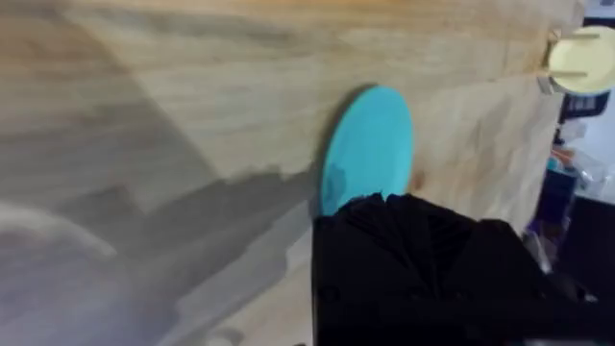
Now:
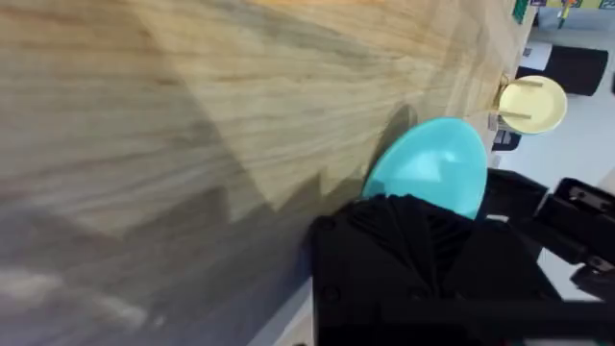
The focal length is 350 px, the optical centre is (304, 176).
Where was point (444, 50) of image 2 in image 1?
[421, 16]
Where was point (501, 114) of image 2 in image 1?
[552, 76]
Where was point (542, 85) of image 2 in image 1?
[598, 36]
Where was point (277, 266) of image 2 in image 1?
[226, 226]
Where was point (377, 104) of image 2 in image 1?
[324, 77]
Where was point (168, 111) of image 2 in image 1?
[65, 98]
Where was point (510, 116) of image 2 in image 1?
[563, 76]
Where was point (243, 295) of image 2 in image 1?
[189, 248]
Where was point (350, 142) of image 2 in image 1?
[294, 115]
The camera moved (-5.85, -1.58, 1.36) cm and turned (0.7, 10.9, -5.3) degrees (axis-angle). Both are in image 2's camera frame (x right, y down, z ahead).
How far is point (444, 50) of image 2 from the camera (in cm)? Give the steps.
In image 1: (421, 16)
Lens distortion: small
With the camera's turn undone = (421, 16) rotated by (-0.7, -10.9, 5.3) degrees = (363, 36)
Shift in x = 363 - 444 = -81 px
Pixels from centre = 363 - 304 = 59 px
Depth = (focal length · move right - pixels from centre · move ahead) / shift = (350 · (-5.85) - 59 · 1.36) / (-81) = (-2047.5 - 80.24) / (-81) = -2127.74 / (-81) = 26.3 cm
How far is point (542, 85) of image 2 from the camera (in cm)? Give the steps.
In image 1: (598, 36)
Lens distortion: small
With the camera's turn undone = (598, 36) rotated by (-0.7, -10.9, 5.3) degrees = (508, 79)
Shift in x = 508 - 542 = -34 px
Pixels from centre = 508 - 304 = 204 px
Depth = (focal length · move right - pixels from centre · move ahead) / shift = (350 · (-5.85) - 204 · 1.36) / (-34) = (-2047.5 - 277.44) / (-34) = -2324.94 / (-34) = 68.4 cm
